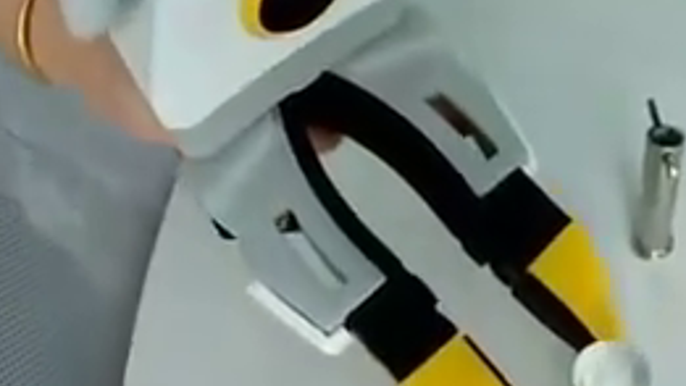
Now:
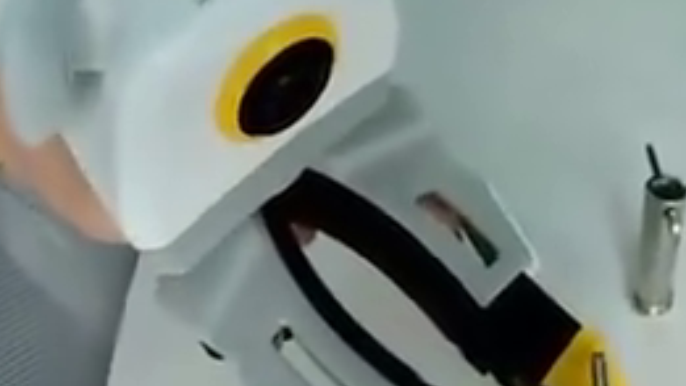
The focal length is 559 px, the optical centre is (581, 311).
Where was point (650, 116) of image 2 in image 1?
[653, 78]
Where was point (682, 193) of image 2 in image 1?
[678, 139]
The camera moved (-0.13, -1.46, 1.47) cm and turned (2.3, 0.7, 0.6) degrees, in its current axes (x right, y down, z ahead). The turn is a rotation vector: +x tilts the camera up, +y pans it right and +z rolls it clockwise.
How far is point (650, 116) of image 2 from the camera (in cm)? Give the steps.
Same point in image 1: (653, 78)
Lens distortion: too large to triangulate
Estimated depth ≈ 28.0 cm
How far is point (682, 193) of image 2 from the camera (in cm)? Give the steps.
Same point in image 1: (678, 139)
Lens distortion: too large to triangulate
Estimated depth ≈ 16.5 cm
